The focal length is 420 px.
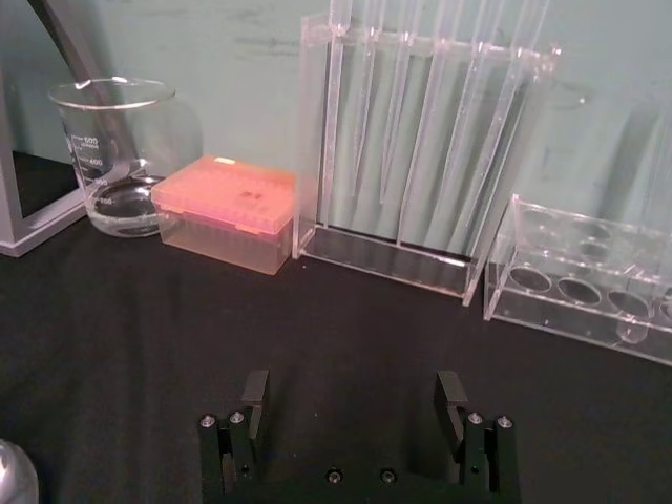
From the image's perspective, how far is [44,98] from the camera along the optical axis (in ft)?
1.440

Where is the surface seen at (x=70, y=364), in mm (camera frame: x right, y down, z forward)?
(-163, 70, 255)

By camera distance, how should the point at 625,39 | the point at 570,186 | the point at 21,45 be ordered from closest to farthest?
the point at 625,39 < the point at 570,186 < the point at 21,45

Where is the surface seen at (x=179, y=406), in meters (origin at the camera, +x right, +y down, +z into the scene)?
(-0.090, 0.090, 0.239)

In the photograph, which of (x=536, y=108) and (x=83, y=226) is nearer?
(x=536, y=108)

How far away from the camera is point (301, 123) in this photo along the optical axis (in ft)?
1.089

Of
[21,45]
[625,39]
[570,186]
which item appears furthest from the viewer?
[21,45]

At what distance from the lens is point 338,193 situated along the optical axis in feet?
1.292

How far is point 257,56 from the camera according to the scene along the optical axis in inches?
13.71

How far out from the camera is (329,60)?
1.025 feet

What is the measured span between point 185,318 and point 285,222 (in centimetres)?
10.4

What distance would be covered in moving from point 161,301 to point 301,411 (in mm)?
138

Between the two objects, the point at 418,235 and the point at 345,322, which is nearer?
the point at 345,322

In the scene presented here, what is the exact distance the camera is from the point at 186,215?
0.339 meters

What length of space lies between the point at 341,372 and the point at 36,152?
1.518ft

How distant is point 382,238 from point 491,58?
7.21 inches

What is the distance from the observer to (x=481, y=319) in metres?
0.319

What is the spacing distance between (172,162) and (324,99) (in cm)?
14.4

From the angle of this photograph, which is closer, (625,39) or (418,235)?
(625,39)

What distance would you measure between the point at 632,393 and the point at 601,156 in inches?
6.69

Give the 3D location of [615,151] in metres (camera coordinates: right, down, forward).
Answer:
(0.210, -0.075, 0.304)

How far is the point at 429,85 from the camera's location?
12.22 inches

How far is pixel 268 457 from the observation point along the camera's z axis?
0.220 meters
